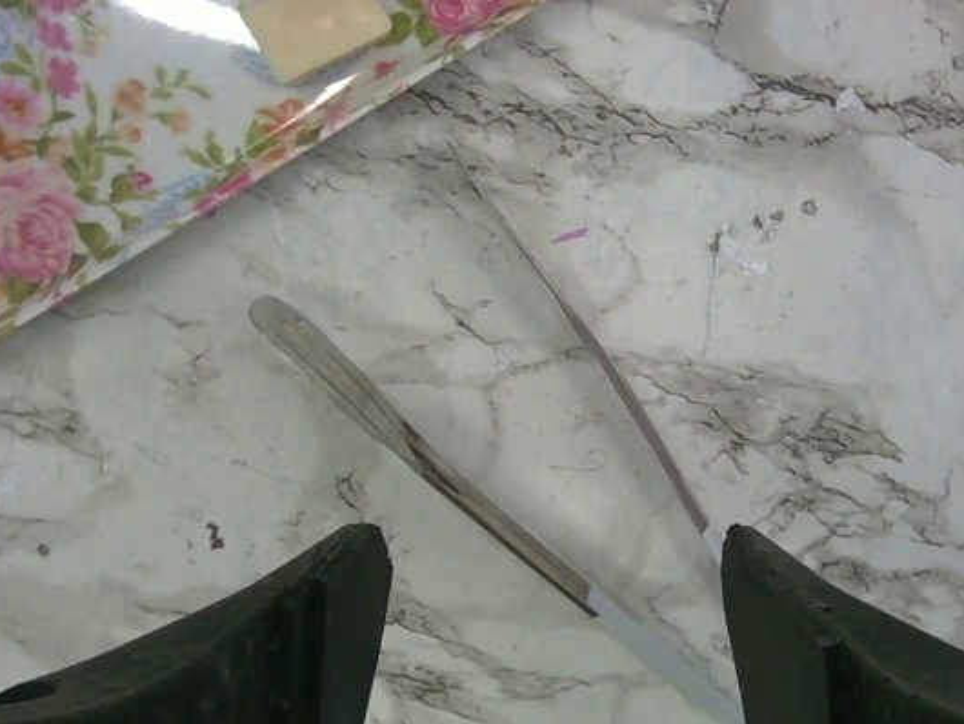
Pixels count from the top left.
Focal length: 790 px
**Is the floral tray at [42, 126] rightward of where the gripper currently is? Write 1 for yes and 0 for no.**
0

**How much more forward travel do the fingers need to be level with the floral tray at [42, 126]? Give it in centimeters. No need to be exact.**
Approx. 13 cm.

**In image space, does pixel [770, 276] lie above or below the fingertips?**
Above.

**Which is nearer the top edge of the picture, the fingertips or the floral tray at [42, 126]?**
The floral tray at [42, 126].

